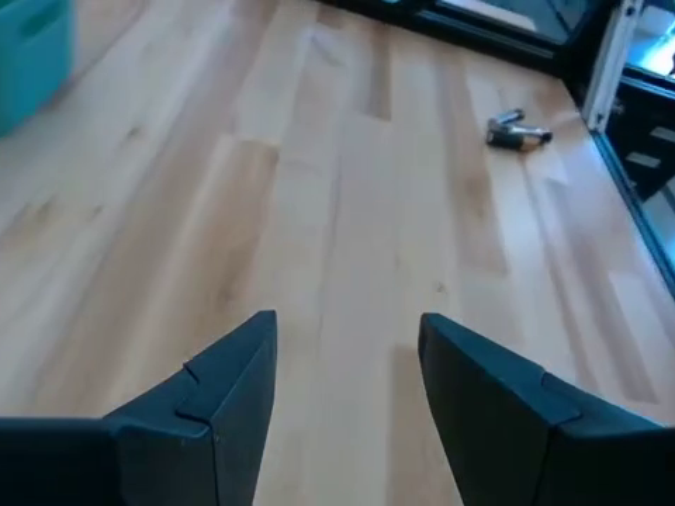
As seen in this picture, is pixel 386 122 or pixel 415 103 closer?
pixel 386 122

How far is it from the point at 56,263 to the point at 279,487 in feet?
0.52

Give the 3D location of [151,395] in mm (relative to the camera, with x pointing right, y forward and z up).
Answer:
(-27, 64, -21)

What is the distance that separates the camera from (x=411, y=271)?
0.982 feet

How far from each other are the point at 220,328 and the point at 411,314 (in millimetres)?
114

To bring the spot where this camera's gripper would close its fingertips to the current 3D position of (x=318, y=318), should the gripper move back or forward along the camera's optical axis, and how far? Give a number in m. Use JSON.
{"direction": "forward", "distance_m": 0.145}

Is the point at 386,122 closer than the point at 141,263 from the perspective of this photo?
No

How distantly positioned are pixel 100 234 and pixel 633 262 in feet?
1.29

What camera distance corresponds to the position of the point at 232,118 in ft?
1.14

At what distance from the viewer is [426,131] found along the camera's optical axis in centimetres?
41.7

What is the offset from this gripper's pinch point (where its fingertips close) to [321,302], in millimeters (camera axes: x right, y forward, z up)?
(-13, 153, -8)

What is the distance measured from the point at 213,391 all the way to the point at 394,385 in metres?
0.19

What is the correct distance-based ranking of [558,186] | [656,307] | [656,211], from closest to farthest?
[656,307], [558,186], [656,211]

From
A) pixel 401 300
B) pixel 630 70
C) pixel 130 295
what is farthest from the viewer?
pixel 630 70

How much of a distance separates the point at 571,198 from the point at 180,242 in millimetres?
338

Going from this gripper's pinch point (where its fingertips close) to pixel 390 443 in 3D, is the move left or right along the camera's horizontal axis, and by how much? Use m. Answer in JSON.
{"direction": "right", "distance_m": 0.022}

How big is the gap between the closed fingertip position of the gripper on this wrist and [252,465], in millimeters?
40

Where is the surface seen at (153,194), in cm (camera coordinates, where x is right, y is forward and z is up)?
(-11.4, 27.6, 3.6)

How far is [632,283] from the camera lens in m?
0.36

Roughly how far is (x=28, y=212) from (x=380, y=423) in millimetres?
220

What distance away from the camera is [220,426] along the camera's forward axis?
0.06 metres

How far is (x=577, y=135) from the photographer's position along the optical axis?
0.50 metres

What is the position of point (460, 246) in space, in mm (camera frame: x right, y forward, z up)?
(86, 329, 4)

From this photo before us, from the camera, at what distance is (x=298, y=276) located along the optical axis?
0.884 ft

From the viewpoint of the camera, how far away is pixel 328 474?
0.20 m

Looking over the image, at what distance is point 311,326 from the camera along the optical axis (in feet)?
0.82

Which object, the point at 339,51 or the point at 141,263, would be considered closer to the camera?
the point at 141,263
